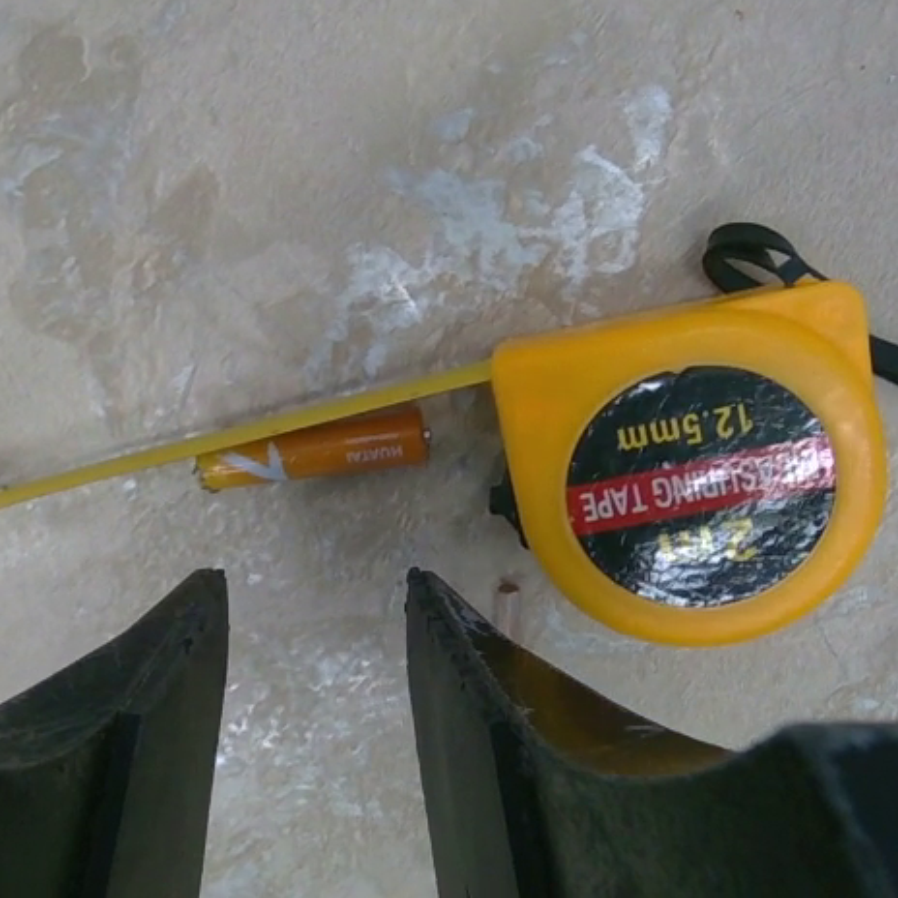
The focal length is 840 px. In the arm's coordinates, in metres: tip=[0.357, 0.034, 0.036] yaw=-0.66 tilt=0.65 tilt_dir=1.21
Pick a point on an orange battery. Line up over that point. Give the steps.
Orange battery: pixel (374, 442)
Spot straight below the gripper: (337, 556)
Gap right in the picture ≈ 0.009 m
Gap up in the picture ≈ 0.026 m
Picture right, in the arm's axes = (cos(yaw), sin(yaw)) = (cos(-0.66), sin(-0.66)) = (0.790, -0.613)
Picture up, in the arm's axes = (-sin(yaw), cos(yaw)) = (0.613, 0.790)
Move = gap right · picture right + gap up · picture up = 0.009 · (0.790, -0.613) + 0.026 · (0.613, 0.790) = (0.023, 0.015) m
Goal = tip + move = (0.357, 0.034) + (0.023, 0.015) = (0.380, 0.049) m
Length of the move = √(0.023² + 0.015²) = 0.027 m
Lined up before the move (within 0.02 m)? 0.027 ≥ 0.02, so no
